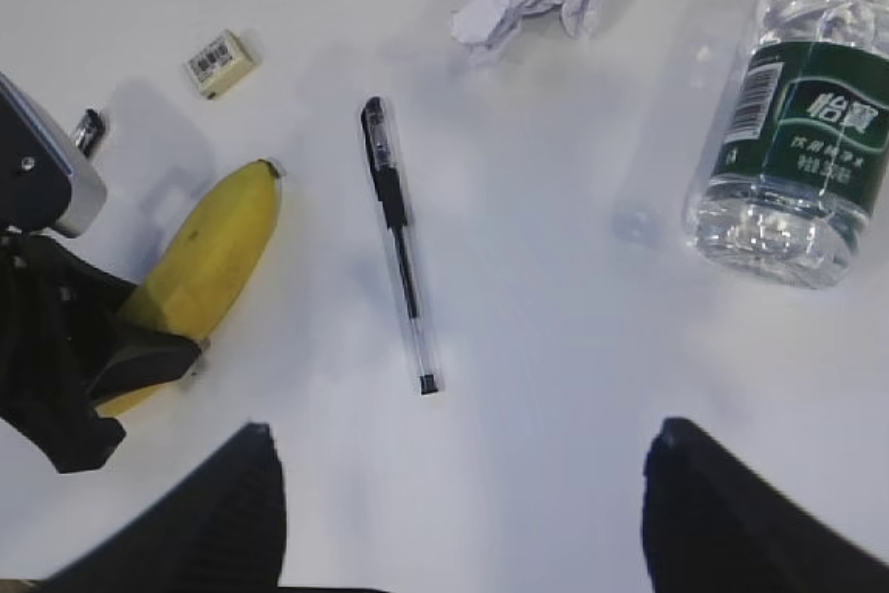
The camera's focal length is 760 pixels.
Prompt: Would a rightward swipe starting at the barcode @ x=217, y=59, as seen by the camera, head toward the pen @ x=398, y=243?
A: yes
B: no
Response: A

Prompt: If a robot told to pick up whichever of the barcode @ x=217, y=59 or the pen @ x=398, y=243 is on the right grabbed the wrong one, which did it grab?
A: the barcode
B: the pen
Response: A

